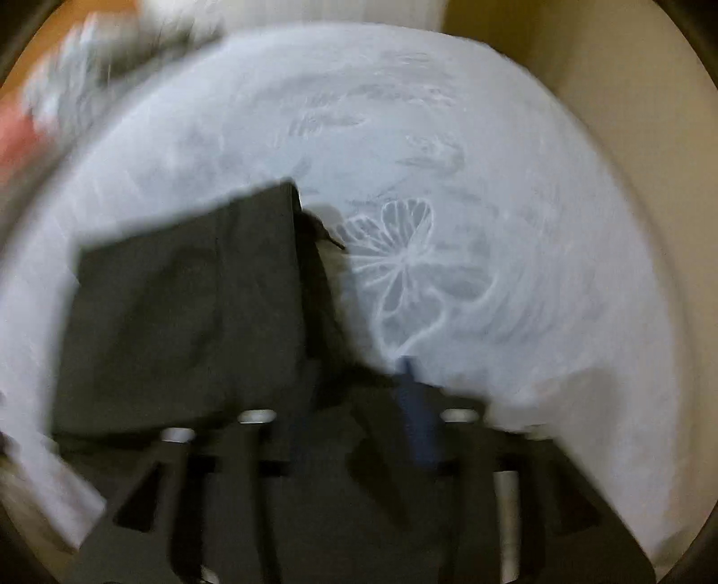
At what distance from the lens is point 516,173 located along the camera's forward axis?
0.893ft

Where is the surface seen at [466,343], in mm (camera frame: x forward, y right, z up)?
(176, 72, -35)

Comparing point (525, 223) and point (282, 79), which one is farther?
point (282, 79)

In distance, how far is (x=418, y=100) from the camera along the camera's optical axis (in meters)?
0.345

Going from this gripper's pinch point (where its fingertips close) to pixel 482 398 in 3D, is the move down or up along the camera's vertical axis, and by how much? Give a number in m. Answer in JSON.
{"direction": "down", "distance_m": 0.032}

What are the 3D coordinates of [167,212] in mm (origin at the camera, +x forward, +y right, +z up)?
(228, -197, 82)

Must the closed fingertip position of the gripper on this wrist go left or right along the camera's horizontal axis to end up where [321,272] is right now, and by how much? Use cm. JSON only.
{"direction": "left", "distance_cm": 2.7}

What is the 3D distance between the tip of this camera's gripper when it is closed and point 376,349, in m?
0.045

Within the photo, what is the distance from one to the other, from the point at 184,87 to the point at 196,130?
1.129 ft

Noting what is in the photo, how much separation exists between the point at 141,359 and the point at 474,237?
0.282 meters

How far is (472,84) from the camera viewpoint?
41.9 centimetres

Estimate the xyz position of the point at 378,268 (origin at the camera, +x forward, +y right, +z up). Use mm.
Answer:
(201, 14, 17)

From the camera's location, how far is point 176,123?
1.079 ft

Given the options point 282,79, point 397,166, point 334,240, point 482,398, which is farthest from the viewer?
point 282,79

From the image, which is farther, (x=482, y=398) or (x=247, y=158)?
(x=247, y=158)

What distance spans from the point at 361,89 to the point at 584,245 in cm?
38.7

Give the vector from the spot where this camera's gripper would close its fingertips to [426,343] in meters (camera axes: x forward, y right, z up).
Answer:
(0.047, 0.042, 0.003)

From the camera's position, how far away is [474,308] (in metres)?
0.189

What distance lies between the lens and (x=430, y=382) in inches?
6.44

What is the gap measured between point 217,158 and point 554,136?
0.541 m

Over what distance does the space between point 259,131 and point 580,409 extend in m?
0.442

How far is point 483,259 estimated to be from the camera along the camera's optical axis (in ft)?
0.687

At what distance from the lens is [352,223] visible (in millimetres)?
220

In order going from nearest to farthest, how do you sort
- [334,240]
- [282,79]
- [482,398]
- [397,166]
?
[482,398], [334,240], [397,166], [282,79]

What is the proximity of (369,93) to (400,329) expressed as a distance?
0.371 m

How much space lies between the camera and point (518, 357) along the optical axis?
0.565 ft

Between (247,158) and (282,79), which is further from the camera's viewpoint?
(282,79)
